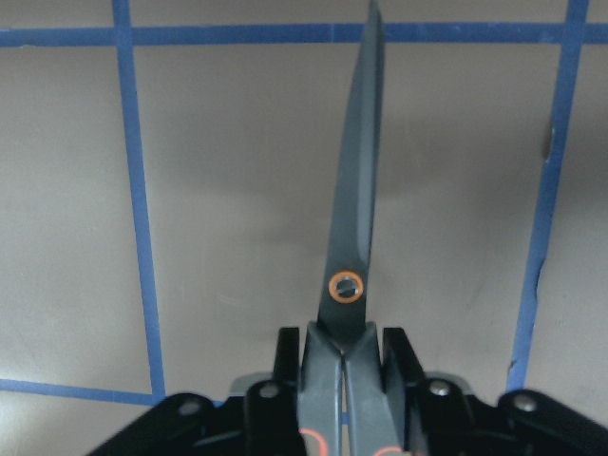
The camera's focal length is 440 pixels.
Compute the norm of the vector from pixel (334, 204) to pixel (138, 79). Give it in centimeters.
17.9

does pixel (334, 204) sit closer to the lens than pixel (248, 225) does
yes

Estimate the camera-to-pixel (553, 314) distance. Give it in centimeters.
26.1

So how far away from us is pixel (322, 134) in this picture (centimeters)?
25.1

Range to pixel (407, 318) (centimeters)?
27.3

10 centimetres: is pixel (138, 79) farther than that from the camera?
yes

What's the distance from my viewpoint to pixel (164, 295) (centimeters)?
28.9

